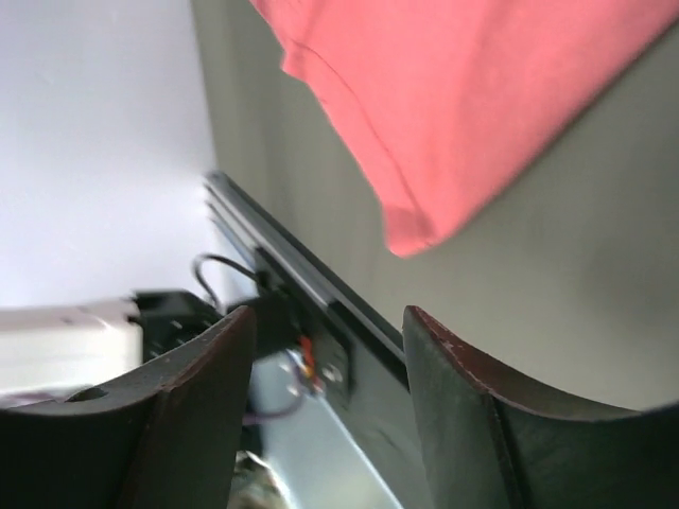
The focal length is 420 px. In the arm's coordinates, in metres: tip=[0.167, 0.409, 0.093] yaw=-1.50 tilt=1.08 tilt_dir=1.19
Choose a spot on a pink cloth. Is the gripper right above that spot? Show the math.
Pink cloth: at (444, 94)
Spot straight below the gripper: (485, 261)
Error right in the image ≈ -0.030 m
Error up in the image ≈ 0.067 m
Image right, in the arm's axes = (cos(yaw), sin(yaw)) = (cos(-1.50), sin(-1.50)) = (0.071, -0.997)
Image up, in the arm's axes = (-sin(yaw), cos(yaw)) = (0.997, 0.071)
Move = error right × image right + error up × image up = -0.030 × (0.071, -0.997) + 0.067 × (0.997, 0.071) = (0.065, 0.035) m
Goal = tip + move = (0.167, 0.409) + (0.065, 0.035) = (0.232, 0.444) m
Length of the move = √(0.065² + 0.035²) = 0.074 m
Lined up (within 0.02 m)? 0.074 ≥ 0.02, so no
